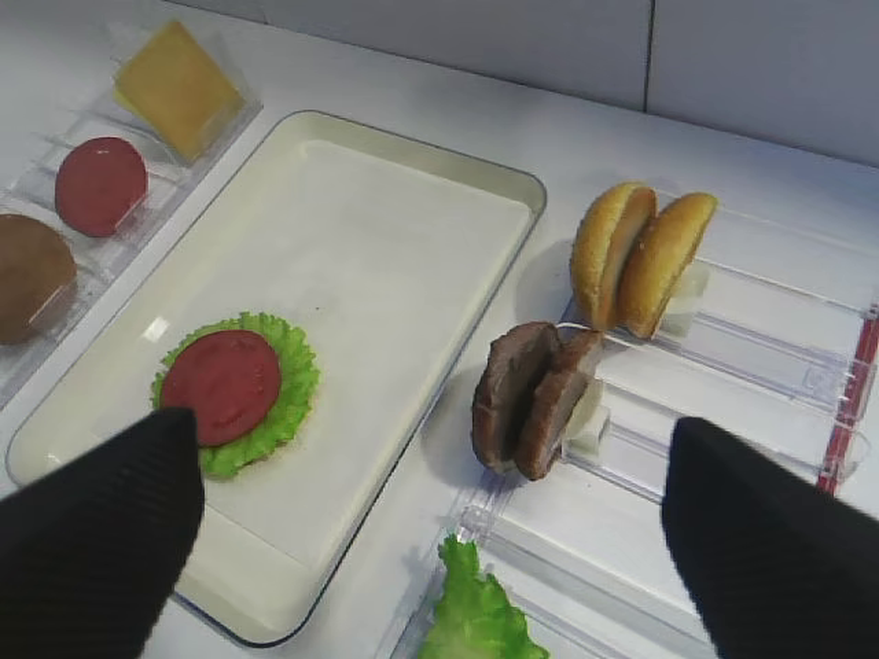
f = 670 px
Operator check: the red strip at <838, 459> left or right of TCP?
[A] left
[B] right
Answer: [B] right
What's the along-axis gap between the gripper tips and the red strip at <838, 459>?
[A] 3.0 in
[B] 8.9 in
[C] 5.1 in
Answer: [B] 8.9 in
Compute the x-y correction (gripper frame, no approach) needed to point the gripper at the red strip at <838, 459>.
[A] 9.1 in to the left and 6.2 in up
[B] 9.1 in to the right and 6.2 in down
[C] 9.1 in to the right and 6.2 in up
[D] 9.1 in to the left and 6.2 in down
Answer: [B] 9.1 in to the right and 6.2 in down
